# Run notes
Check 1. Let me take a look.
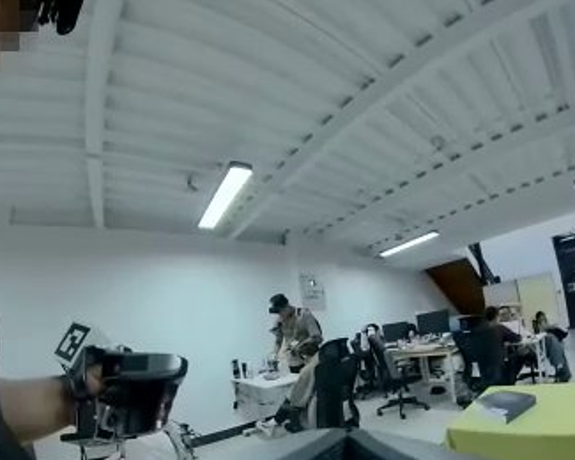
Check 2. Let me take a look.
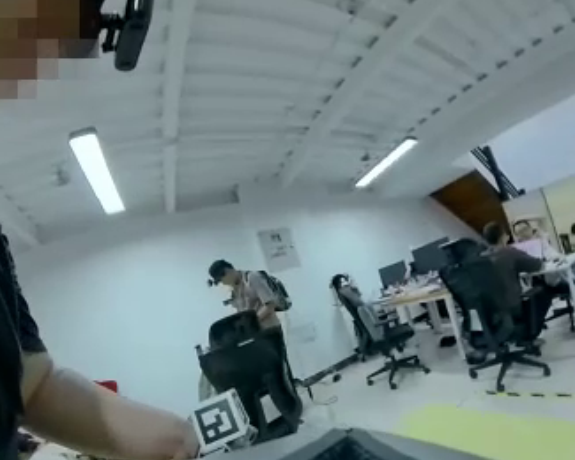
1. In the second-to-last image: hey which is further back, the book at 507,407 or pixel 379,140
Pixel 379,140.
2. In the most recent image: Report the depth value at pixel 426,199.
541 centimeters.
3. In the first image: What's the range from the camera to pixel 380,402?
321 centimeters.
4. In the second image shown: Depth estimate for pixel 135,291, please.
311 centimeters.
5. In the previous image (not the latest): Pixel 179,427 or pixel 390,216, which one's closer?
Pixel 179,427.
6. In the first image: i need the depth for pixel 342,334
419 centimeters.
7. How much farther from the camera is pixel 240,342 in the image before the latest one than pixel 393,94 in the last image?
59 centimeters.
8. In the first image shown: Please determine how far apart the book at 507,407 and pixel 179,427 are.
186 centimeters.
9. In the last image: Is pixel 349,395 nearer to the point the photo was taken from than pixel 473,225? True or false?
True.
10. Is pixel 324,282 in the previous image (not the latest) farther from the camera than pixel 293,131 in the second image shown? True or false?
True.
